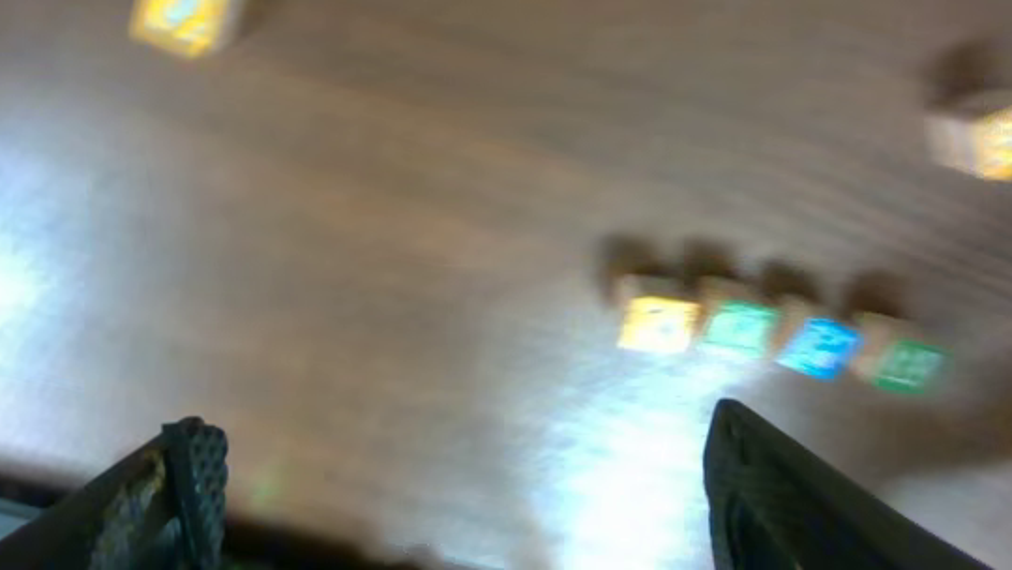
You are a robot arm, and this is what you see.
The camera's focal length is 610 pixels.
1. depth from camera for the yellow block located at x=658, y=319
roughly 31.8 cm
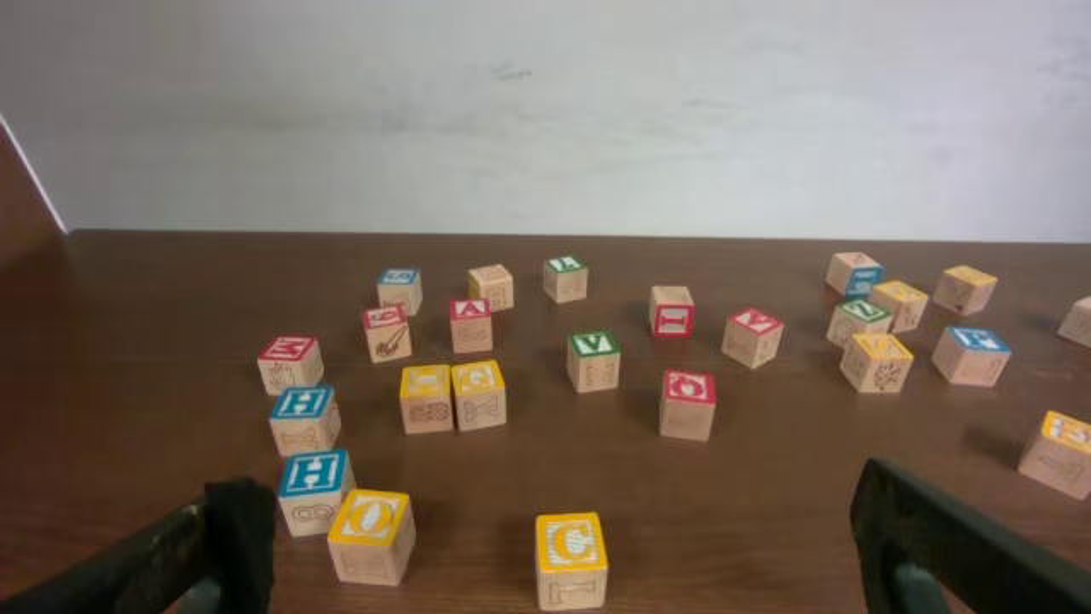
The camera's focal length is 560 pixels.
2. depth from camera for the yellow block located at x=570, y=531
roughly 25.1 cm
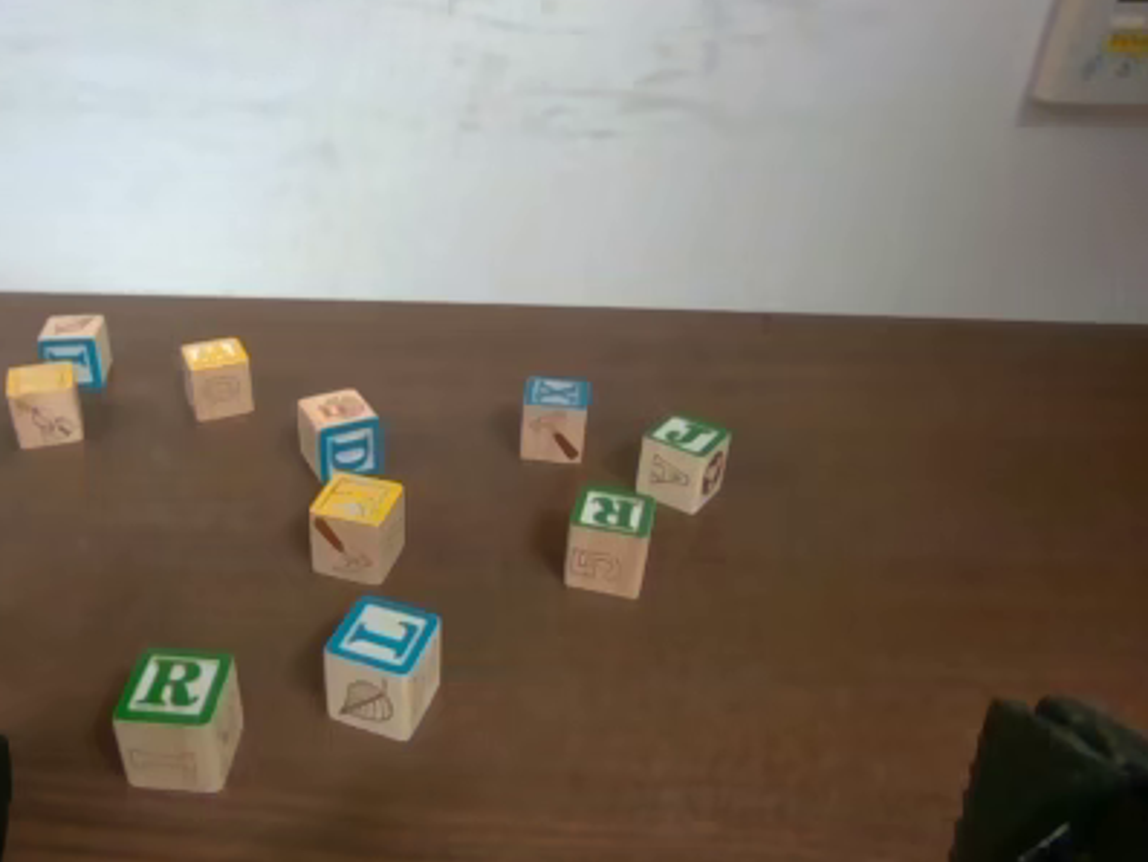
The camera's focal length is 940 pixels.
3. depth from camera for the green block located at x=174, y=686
roughly 28.7 cm
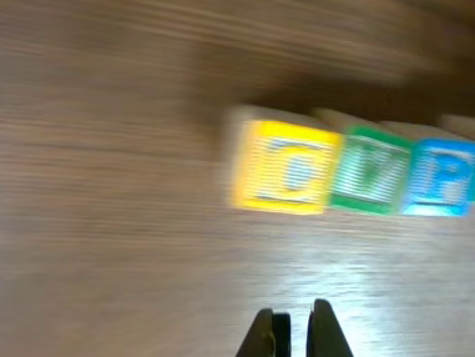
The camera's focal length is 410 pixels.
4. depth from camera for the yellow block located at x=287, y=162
roughly 12.6 cm
